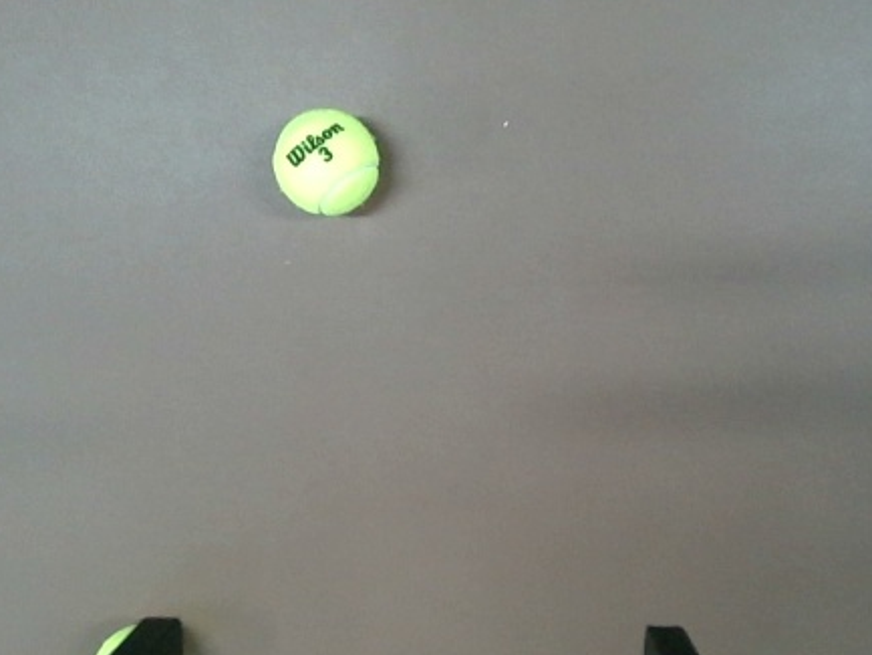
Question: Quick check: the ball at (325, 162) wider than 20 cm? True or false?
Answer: false

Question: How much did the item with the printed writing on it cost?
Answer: Can't tell from the photo.

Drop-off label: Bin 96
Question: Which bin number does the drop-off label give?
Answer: Bin 96

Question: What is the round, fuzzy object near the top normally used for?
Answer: It is normally hit back and forth with rackets in a game of tennis.

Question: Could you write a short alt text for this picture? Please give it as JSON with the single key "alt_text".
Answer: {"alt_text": "A yellow-green tennis ball on a plain grey surface, with another partly hidden at the bottom edge behind a dark gripper tip."}

